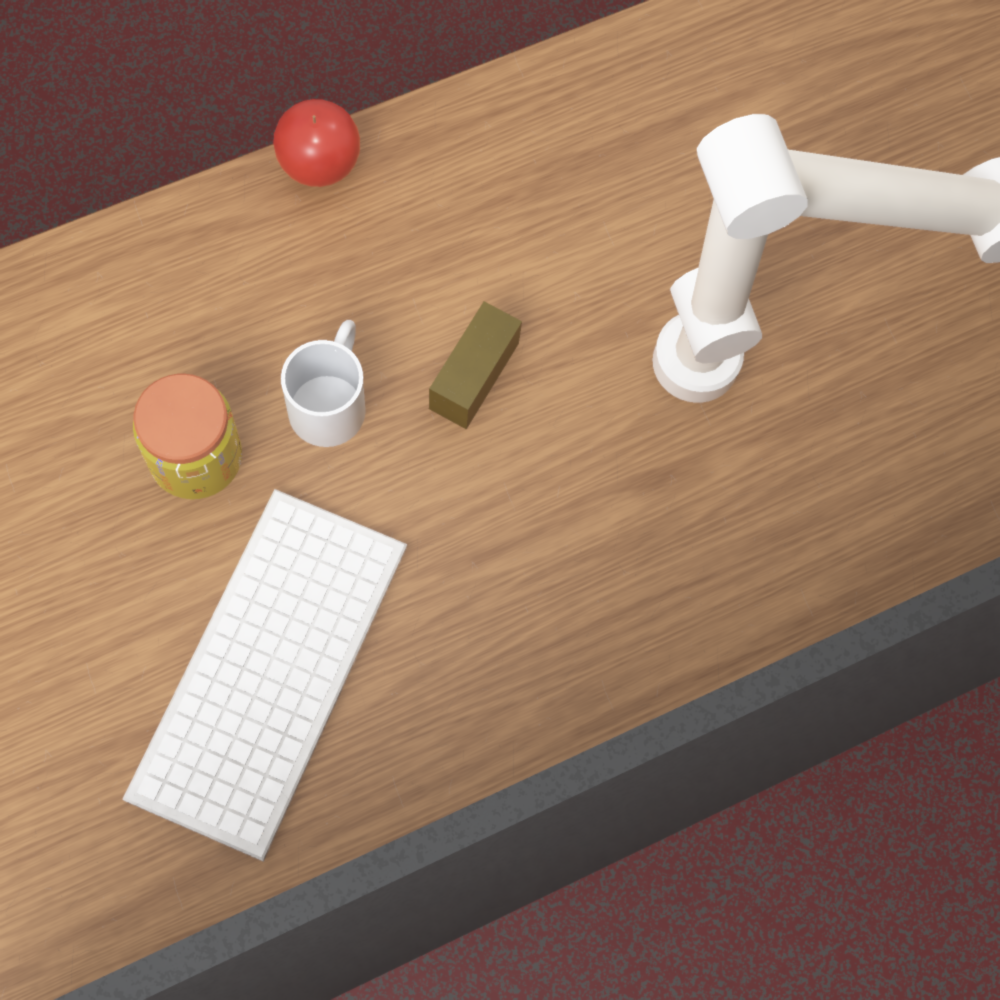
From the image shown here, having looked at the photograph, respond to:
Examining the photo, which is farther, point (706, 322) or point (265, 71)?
point (265, 71)

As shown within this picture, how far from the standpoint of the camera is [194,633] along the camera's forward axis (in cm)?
144.4

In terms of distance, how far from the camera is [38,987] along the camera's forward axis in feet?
4.42

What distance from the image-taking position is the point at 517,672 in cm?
144.7

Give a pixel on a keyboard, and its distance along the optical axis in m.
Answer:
[266, 675], 1.418 m

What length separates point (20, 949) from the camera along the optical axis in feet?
4.45

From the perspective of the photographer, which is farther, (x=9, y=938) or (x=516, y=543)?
(x=516, y=543)

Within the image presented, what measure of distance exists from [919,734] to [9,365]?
121.1cm

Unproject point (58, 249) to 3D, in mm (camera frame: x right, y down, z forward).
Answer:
(-417, -237, 1551)

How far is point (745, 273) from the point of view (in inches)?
51.43

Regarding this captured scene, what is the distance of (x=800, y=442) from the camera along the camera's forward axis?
5.008 ft

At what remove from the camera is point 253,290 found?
1.55 metres

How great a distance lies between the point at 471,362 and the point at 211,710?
38.4cm

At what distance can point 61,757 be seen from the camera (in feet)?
4.61

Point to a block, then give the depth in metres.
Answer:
[474, 365], 1.479 metres

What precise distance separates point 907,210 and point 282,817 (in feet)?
2.33

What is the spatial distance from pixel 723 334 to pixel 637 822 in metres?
0.43

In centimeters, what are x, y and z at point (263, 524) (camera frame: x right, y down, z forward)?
(-21.1, 2.2, 146.3)

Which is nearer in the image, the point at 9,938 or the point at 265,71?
the point at 9,938
